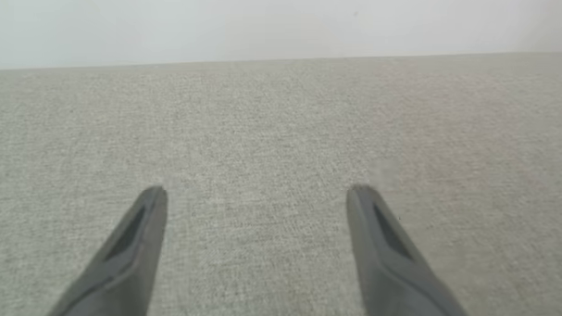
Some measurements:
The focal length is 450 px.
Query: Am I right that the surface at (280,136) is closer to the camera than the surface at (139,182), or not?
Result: no
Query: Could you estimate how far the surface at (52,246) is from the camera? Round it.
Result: 6 in
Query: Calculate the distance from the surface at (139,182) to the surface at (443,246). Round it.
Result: 5 in
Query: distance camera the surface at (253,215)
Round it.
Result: 7 in
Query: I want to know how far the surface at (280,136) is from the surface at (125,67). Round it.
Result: 6 in
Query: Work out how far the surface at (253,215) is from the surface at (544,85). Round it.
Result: 10 in
